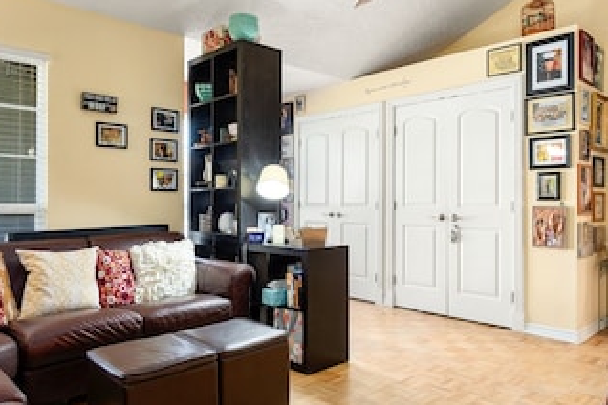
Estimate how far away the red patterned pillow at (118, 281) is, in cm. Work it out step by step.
Edges: (113, 249), (117, 306)
Actual size: about 36.9 cm
Apparent size = sqrt((117 - 113)^2 + (306 - 249)^2) = 57 px
Focal length: about 480 px
Distance = focal length * actual size / apparent size = 480 * 36.9 / 57 = 310.7 cm
